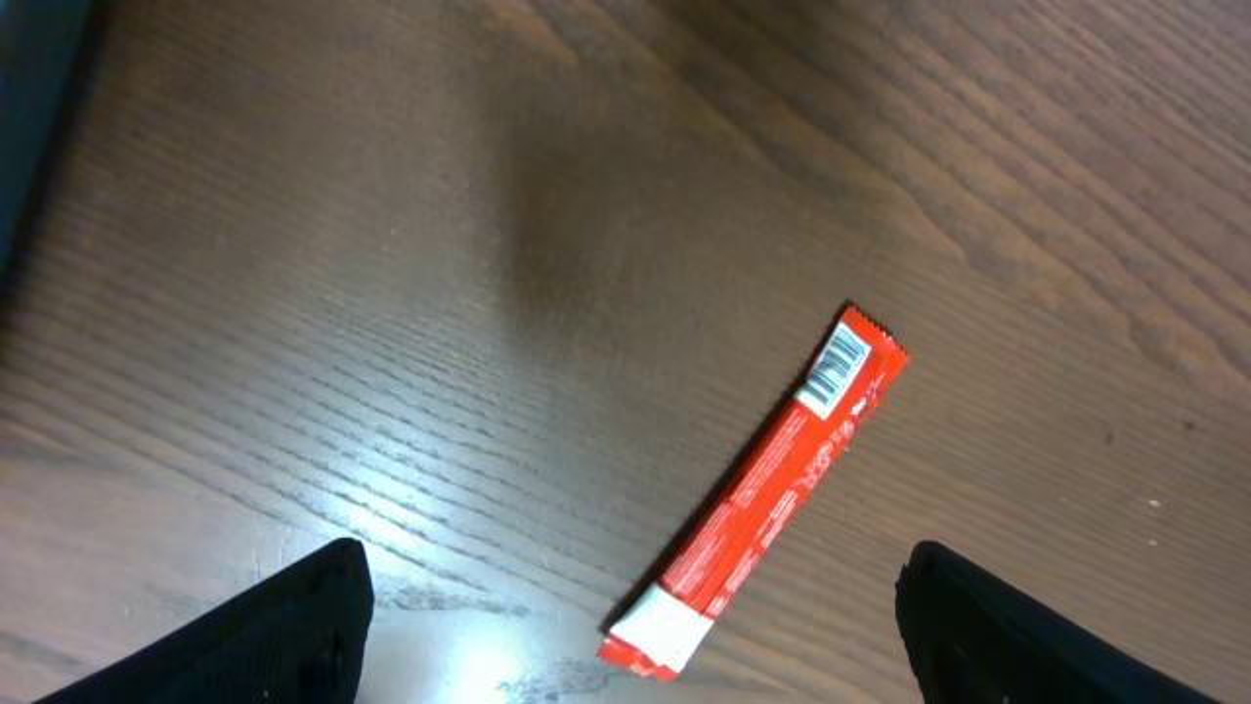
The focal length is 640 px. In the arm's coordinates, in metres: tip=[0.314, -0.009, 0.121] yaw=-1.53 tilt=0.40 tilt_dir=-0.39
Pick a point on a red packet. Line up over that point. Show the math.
Red packet: pixel (653, 638)
Going straight down, the gripper lands at: (562, 414)
Offset right in the picture ≈ 0.034 m
Offset up in the picture ≈ -0.082 m
Picture right, in the arm's axes = (cos(yaw), sin(yaw)) = (cos(-1.53), sin(-1.53)) = (0.041, -0.999)
Picture up, in the arm's axes = (-sin(yaw), cos(yaw)) = (0.999, 0.041)
Move = offset right × picture right + offset up × picture up = 0.034 × (0.041, -0.999) + (-0.082) × (0.999, 0.041) = (-0.081, -0.037) m
Target = tip + move = (0.314, -0.009) + (-0.081, -0.037) = (0.233, -0.046) m
Length of the move = √((-0.081)² + (-0.037)²) = 0.089 m
Already lined up (within 0.02 m)? 0.089 ≥ 0.02, so no
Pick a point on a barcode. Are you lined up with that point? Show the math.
Barcode: pixel (845, 354)
Going straight down, the gripper lands at: (562, 414)
Offset right in the picture ≈ 0.102 m
Offset up in the picture ≈ 0.022 m
Picture right, in the arm's axes = (cos(yaw), sin(yaw)) = (cos(-1.53), sin(-1.53)) = (0.041, -0.999)
Picture up, in the arm's axes = (-sin(yaw), cos(yaw)) = (0.999, 0.041)
Move = offset right × picture right + offset up × picture up = 0.102 × (0.041, -0.999) + 0.022 × (0.999, 0.041) = (0.026, -0.101) m
Target = tip + move = (0.314, -0.009) + (0.026, -0.101) = (0.340, -0.110) m
Length of the move = √(0.026² + (-0.101)²) = 0.104 m
Lined up (within 0.02 m)? 0.104 ≥ 0.02, so no
